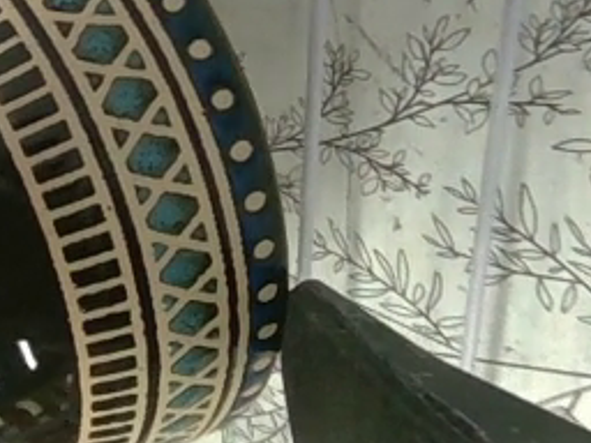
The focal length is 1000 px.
Find the distance between the point at (225,273) and the camera.
0.135 metres
What distance is the point at (518,430) from the camera at?
0.095 metres
camera to the point at (135,384) distance pls
0.137 metres
At what distance from the camera does the point at (213,328) appear?
0.138 metres
Guess how far the point at (449,111) is from the lens.
0.197 metres
